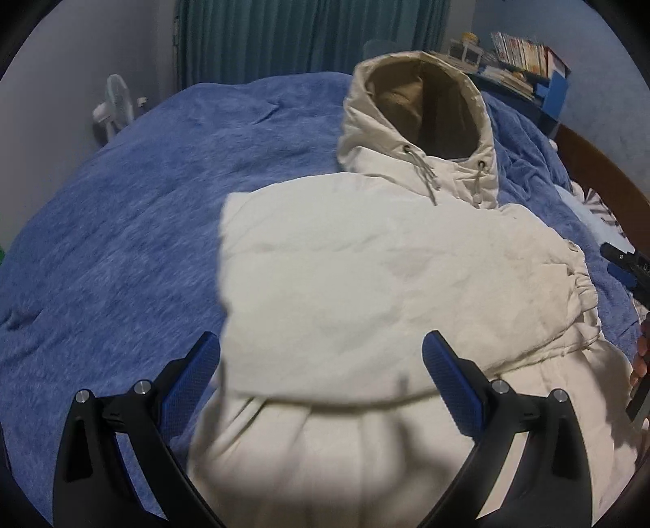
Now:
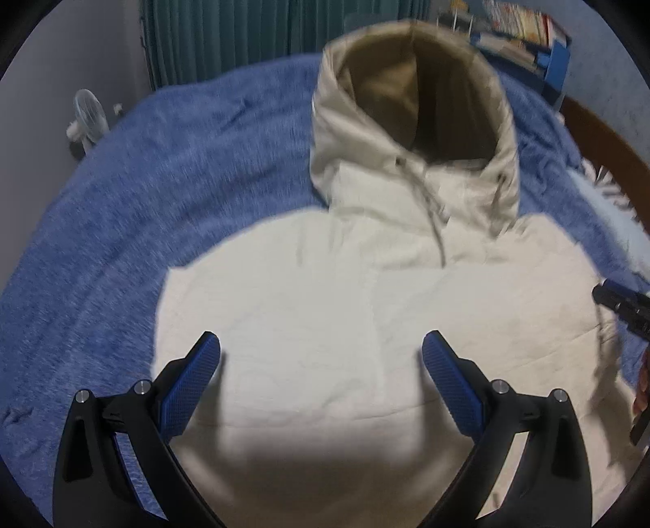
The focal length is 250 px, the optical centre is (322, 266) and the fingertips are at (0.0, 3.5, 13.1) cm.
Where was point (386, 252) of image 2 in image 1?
[395, 196]
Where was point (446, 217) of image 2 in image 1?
[438, 185]
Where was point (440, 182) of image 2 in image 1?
[435, 164]
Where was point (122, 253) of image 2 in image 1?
[174, 188]
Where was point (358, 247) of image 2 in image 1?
[377, 190]
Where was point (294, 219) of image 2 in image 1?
[327, 177]
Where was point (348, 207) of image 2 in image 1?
[368, 173]
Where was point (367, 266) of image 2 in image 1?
[382, 202]
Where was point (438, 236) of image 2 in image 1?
[432, 195]
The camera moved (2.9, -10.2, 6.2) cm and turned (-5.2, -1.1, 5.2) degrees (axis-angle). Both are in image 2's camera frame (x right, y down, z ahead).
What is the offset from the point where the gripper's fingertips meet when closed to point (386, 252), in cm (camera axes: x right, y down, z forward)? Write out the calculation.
Match in image 1: (395, 196)
Lens distortion: small
Without the rotation = (395, 196) rotated by (5.2, 1.1, -5.2) degrees = (395, 163)
Disparity in y = 163 - 252 = -89 px
Pixels from centre = 163 - 266 = -103 px
Depth = (focal length * move down - pixels from centre * move ahead) / disparity = (250 * (-10.2) - (-103) * 6.2) / (-89) = (-2550 - (-638.6)) / (-89) = -1911.4 / (-89) = 21.5 cm
Right of the camera = (x - centre x) * depth / focal length = (386 - 322) * 21.5 / 250 = 5.5 cm
Down from the camera = (y - centre y) * depth / focal length = (252 - 266) * 21.5 / 250 = -1.2 cm
From the fingertips = (right, down, depth) - fingertips = (5.5, -1.2, 21.5) - (0.0, 3.5, 13.1) = (5.5, -4.7, 8.4) cm
Between the fingers? no
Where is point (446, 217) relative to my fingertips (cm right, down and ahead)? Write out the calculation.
Match in image 1: (438, 185)
Lens distortion: too large to triangulate
Depth by eye ≈ 22.1 cm
Right of the camera ≈ 12.2 cm
Down from the camera ≈ -4.8 cm
From the fingertips = (right, down, depth) - fingertips = (12.2, -4.8, 22.1) - (0.0, 3.5, 13.1) = (12.2, -8.3, 9.0) cm
Between the fingers? no
